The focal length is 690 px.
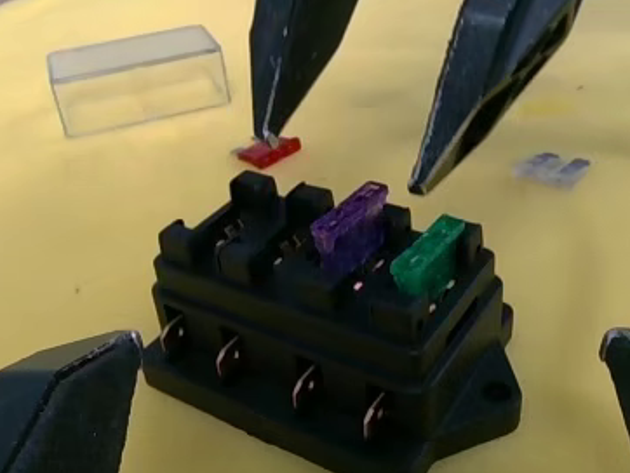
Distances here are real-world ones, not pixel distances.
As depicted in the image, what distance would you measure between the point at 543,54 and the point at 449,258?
1.54 inches

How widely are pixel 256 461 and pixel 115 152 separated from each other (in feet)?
0.536

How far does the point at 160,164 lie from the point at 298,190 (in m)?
0.122

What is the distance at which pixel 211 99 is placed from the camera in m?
0.286

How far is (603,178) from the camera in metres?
0.203

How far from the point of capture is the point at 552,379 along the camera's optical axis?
136mm

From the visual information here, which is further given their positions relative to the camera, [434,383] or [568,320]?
[568,320]

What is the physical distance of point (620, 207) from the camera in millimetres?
189

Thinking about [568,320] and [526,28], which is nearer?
[526,28]

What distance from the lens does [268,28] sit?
0.457 ft

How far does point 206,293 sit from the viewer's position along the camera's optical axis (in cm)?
13.4

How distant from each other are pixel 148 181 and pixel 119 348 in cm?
15.0

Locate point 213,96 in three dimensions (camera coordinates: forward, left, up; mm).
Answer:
(287, 42, 58)

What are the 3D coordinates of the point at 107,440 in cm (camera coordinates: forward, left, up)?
(8.2, 2.6, -2.5)

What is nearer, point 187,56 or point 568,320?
point 568,320

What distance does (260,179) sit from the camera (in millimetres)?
136

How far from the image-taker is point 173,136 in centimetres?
26.5

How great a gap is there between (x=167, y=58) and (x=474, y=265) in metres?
0.181

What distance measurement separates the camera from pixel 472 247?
12.7 cm

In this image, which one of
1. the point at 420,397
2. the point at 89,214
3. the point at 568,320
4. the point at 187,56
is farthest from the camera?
the point at 187,56

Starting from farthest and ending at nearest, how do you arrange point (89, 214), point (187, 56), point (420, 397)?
point (187, 56) > point (89, 214) > point (420, 397)

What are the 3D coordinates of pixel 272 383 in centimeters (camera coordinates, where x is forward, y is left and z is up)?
(13.5, 0.9, -2.9)

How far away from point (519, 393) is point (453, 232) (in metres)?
0.032
